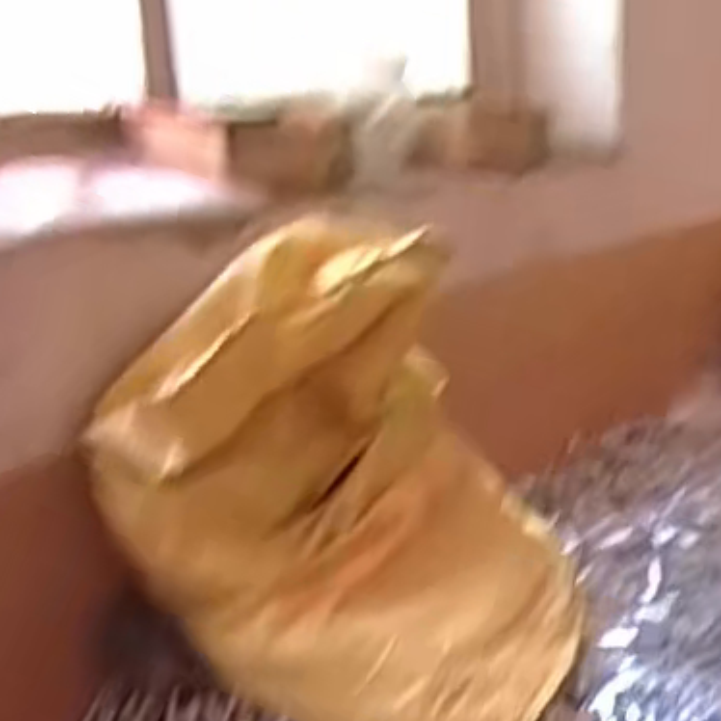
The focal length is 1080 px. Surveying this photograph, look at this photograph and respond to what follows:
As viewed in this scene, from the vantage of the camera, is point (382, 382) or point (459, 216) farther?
point (459, 216)

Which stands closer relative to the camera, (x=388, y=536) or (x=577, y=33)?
(x=388, y=536)

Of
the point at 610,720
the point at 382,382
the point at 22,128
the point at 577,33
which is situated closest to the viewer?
the point at 610,720

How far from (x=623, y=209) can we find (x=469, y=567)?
78.3 centimetres

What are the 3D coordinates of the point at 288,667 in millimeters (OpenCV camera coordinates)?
(-52, 220, 771)

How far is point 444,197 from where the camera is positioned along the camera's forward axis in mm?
1351

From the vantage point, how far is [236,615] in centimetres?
77.1

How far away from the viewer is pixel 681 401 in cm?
172.5

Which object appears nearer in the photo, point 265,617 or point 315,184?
point 265,617

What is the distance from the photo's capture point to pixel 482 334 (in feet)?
4.77

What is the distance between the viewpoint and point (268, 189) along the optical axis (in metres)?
1.01

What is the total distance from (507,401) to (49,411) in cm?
84.9

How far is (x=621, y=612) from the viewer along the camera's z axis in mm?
989

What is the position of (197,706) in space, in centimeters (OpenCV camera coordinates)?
(-12.5, 26.6, 82.8)

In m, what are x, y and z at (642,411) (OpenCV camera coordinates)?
(0.433, 0.078, 1.660)

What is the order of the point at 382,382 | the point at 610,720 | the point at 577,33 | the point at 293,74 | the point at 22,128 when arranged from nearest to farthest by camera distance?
the point at 610,720 → the point at 382,382 → the point at 22,128 → the point at 293,74 → the point at 577,33

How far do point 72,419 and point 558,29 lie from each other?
110.3 cm

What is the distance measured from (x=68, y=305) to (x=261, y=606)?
0.848 ft

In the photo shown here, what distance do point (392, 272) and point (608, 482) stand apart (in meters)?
0.65

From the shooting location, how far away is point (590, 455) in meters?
1.49

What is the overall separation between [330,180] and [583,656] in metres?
0.51

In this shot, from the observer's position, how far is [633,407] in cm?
165.2

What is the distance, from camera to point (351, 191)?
126.2 centimetres
